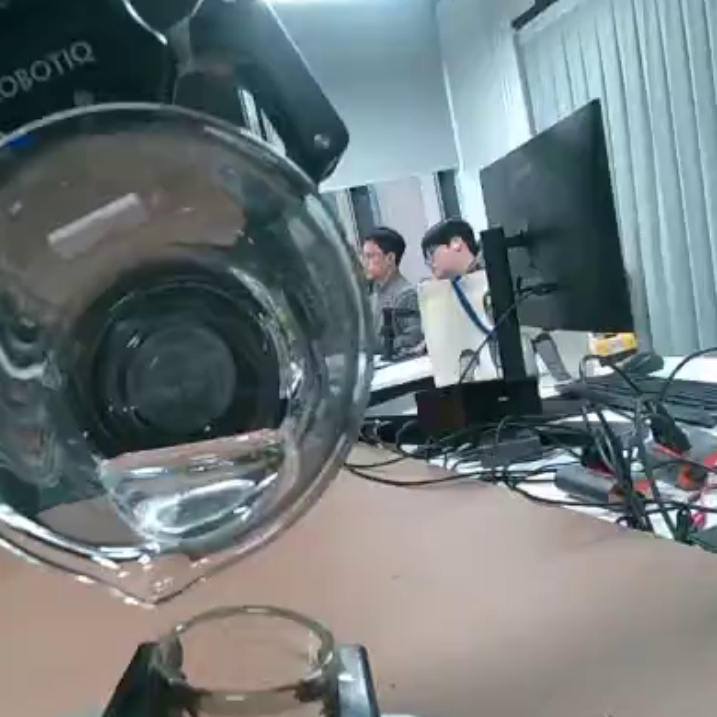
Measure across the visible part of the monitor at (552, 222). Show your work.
Physical span ≈ 31.9 cm
Endpoints: (538, 132), (569, 330)
Span in pixels = √((569 - 538)² + (330 - 132)²) = 200 px
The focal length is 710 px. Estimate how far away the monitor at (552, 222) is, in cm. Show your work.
Depth = focal length · physical span / span in pixels = 710 · 31.9 / 200 = 113.2 cm
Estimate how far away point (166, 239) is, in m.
0.205
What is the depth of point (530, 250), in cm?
123.8
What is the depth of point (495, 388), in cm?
110.9
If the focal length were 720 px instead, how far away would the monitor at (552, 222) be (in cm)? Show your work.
Depth = focal length · physical span / span in pixels = 720 · 31.9 / 200 = 114.8 cm
